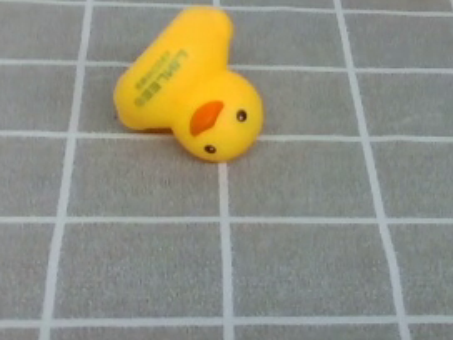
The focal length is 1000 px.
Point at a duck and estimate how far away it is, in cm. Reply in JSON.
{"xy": [190, 90], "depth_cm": 31.0}
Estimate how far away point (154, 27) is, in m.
0.387
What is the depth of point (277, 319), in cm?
28.2
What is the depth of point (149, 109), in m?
0.313
